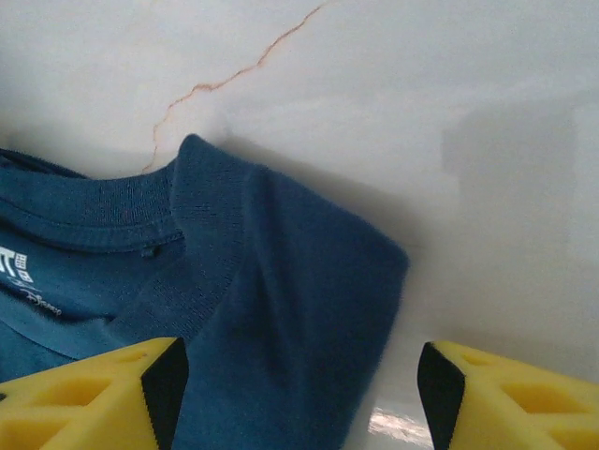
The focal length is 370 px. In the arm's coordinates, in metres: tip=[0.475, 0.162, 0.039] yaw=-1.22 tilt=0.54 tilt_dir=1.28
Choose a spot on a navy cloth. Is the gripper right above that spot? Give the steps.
Navy cloth: at (211, 250)
Going straight down, the gripper lands at: (323, 334)
Gap right in the image: about -0.039 m
Gap up in the image: about 0.022 m
Image right, in the arm's axes = (cos(yaw), sin(yaw)) = (cos(-1.22), sin(-1.22)) = (0.344, -0.939)
Image up, in the arm's axes = (-sin(yaw), cos(yaw)) = (0.939, 0.344)
Move = gap right * image right + gap up * image up = -0.039 * (0.344, -0.939) + 0.022 * (0.939, 0.344) = (0.007, 0.044) m
New position = tip + move = (0.475, 0.162) + (0.007, 0.044) = (0.482, 0.206) m
Length of the move = sqrt(0.007^2 + 0.044^2) = 0.045 m
Lined up (within 0.02 m)? 0.045 >= 0.02, so no
